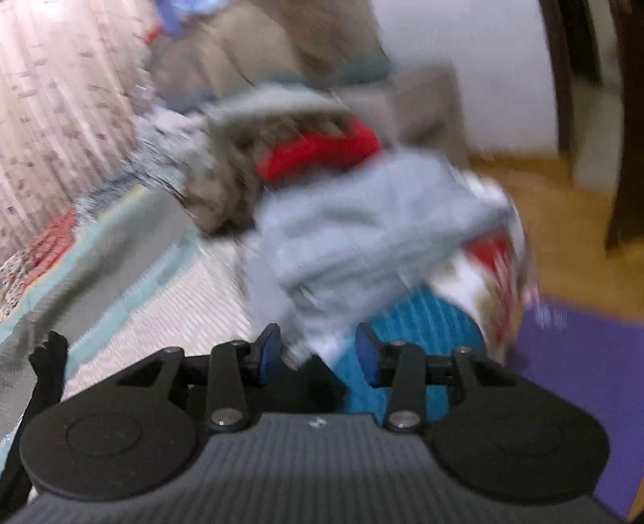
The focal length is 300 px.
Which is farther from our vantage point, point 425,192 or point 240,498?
point 425,192

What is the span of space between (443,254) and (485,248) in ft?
0.182

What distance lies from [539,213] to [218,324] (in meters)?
0.966

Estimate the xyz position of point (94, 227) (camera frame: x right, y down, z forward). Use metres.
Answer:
(-0.553, -0.071, 0.590)

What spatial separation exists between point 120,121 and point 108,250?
86.4 centimetres

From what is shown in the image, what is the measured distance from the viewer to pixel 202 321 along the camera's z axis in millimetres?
308

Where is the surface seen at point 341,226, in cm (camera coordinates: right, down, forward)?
(2.4, -3.0, 29.6)

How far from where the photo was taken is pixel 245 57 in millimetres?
531

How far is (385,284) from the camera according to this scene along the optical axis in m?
0.245

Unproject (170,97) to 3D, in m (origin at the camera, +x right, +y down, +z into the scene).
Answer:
(-0.617, -0.664, 1.019)

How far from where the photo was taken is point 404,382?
6.9cm

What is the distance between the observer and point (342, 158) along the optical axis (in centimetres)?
38.7

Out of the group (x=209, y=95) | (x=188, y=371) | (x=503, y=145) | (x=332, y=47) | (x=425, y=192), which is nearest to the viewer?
(x=188, y=371)

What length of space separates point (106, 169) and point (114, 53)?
21.74 inches

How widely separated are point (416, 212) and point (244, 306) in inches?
7.96

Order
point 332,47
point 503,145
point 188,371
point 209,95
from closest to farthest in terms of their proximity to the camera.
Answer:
1. point 188,371
2. point 332,47
3. point 209,95
4. point 503,145

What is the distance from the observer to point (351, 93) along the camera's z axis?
47.6cm

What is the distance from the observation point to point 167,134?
2.872 ft

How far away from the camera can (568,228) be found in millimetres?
669

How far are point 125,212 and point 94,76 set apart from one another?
0.912 meters

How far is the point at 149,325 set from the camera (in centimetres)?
34.3

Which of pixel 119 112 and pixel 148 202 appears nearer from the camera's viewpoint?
pixel 148 202

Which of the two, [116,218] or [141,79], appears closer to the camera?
[116,218]
